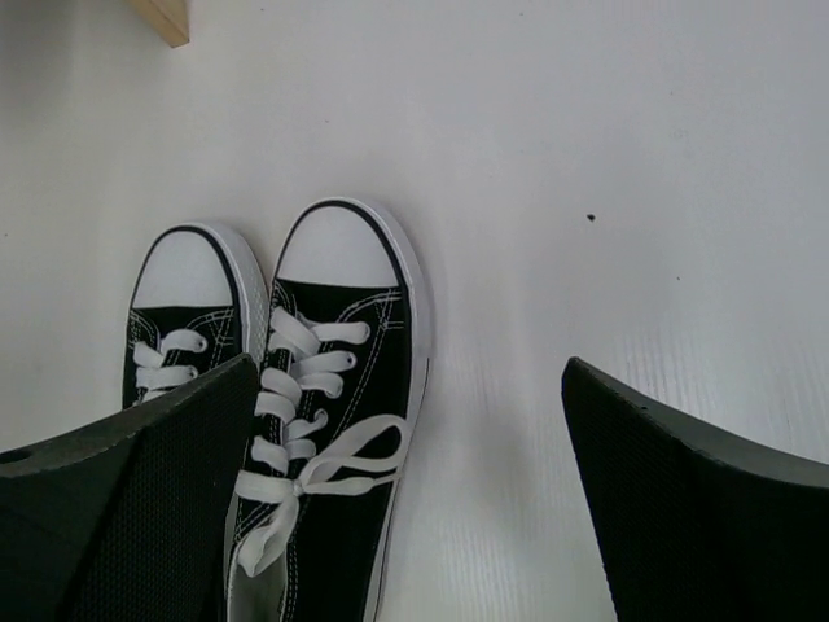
Compared with the jaws, the shoe at [346, 359] is off to the left.
To be level with the shoe at [346, 359], the gripper must still advance 62 mm.
From the end effector fingertips to the white toe cap at [334, 249] it is 134 mm.
